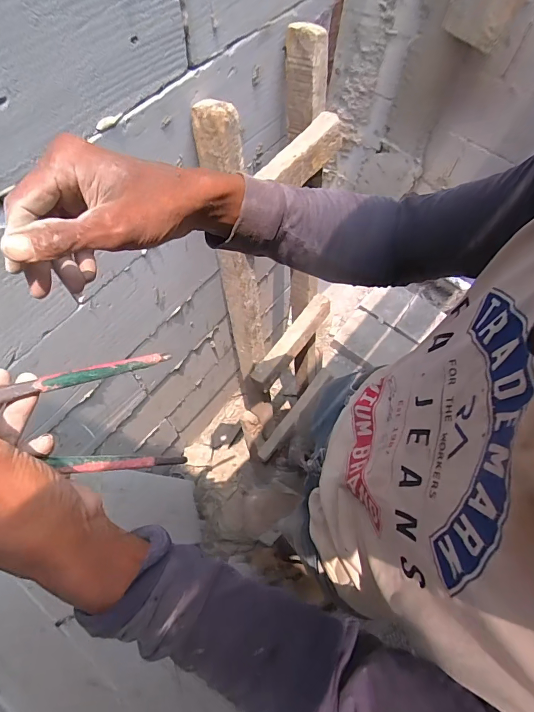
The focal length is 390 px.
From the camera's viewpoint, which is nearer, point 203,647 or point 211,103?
point 203,647

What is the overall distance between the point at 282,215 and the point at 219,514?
1185 mm

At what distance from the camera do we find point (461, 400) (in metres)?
0.300

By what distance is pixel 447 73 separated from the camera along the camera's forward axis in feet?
4.288

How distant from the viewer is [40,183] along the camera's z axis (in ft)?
0.829

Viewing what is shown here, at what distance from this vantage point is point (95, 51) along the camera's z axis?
38.1 centimetres

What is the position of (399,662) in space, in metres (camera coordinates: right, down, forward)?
(0.093, 0.214, 0.273)

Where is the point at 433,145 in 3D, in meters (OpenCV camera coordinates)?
(0.641, -0.810, 1.504)

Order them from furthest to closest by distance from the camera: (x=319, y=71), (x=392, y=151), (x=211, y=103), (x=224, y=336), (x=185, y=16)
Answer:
(x=392, y=151), (x=224, y=336), (x=319, y=71), (x=211, y=103), (x=185, y=16)

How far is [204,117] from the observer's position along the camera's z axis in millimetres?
510

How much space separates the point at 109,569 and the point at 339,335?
1578mm

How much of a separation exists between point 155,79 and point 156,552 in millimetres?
495

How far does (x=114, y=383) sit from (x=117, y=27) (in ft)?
1.890

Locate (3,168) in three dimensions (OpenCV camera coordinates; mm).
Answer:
(-253, -180, 375)

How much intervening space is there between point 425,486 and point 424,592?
0.080 meters

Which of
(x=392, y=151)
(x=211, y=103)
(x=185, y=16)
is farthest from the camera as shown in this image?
(x=392, y=151)

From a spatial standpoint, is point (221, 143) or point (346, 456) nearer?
point (346, 456)

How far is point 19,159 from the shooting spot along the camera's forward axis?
0.382 meters

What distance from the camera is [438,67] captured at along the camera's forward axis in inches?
51.24

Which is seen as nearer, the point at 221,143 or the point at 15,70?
the point at 15,70

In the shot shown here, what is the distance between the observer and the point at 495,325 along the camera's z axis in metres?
0.281

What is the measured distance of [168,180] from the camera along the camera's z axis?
0.281 meters

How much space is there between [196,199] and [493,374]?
0.811 ft
